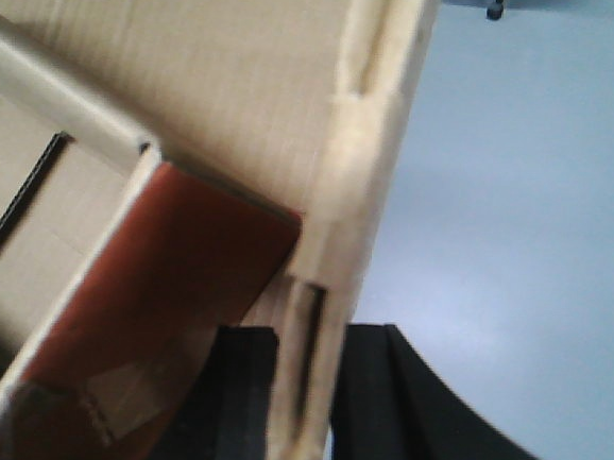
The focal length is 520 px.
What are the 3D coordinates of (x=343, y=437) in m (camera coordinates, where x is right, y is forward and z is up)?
(0.006, 0.085, -0.033)

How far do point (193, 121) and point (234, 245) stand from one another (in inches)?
4.43

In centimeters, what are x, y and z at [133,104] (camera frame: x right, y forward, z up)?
(-9.0, 27.3, 6.5)

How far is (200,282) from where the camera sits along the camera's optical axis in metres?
0.177

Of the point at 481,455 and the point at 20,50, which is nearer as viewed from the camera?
the point at 481,455

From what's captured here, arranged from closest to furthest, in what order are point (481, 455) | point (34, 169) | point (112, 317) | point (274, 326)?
point (481, 455)
point (112, 317)
point (274, 326)
point (34, 169)

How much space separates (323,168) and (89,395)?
112 millimetres

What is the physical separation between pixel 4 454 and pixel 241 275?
9.3 centimetres

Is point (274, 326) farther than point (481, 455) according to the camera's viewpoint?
Yes

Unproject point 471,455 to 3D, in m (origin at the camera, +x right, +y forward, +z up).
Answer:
(0.021, 0.070, -0.029)

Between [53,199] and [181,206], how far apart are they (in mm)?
164

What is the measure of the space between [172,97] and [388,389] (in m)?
0.224

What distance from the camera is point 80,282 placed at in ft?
0.430

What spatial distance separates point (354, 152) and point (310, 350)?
0.033 m

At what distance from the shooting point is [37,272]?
0.894 ft

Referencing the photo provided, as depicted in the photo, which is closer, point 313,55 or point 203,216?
point 203,216

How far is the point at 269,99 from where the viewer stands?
26.0 centimetres

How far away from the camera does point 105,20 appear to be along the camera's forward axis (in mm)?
291

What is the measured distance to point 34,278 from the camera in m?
0.272

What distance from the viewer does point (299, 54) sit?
0.259 m

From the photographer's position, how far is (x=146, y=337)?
0.542 feet

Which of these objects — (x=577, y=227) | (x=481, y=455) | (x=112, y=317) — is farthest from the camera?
(x=577, y=227)

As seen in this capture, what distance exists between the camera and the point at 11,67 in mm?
182
